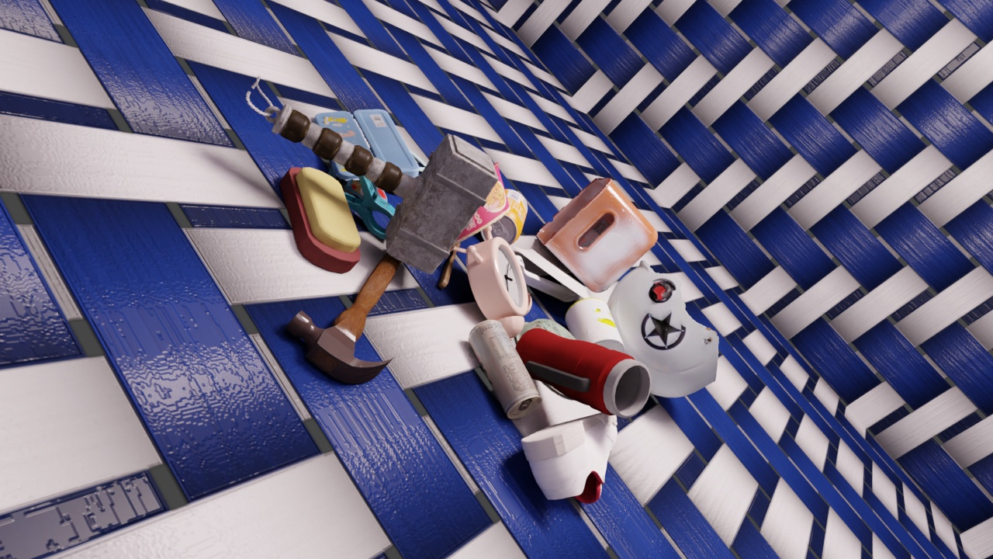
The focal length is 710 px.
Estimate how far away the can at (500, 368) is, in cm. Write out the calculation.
Edge pixels: (480, 322), (527, 414)
Physical size parallel to the image plane ≈ 14.3 cm
Size in the image = √((527 - 480)² + (414 - 322)²) = 103 px
Depth = focal length × physical size / size in the image = 710 × 14.3 / 103 = 98.6 cm
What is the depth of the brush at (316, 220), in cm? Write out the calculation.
Edge pixels: (308, 167), (338, 273)
Physical size parallel to the image plane ≈ 14.6 cm
Size in the image = √((338 - 308)² + (273 - 167)²) = 110 px
Depth = focal length × physical size / size in the image = 710 × 14.6 / 110 = 94.2 cm
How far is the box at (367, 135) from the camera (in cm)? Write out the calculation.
Edge pixels: (315, 115), (418, 174)
Physical size parallel to the image plane ≈ 18.6 cm
Size in the image = √((418 - 315)² + (174 - 115)²) = 119 px
Depth = focal length × physical size / size in the image = 710 × 18.6 / 119 = 111.0 cm
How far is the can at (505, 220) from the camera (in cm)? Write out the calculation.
Edge pixels: (513, 189), (500, 237)
Physical size parallel to the image plane ≈ 9.5 cm
Size in the image = √((513 - 500)² + (237 - 189)²) = 50 px
Depth = focal length × physical size / size in the image = 710 × 9.5 / 50 = 134.9 cm
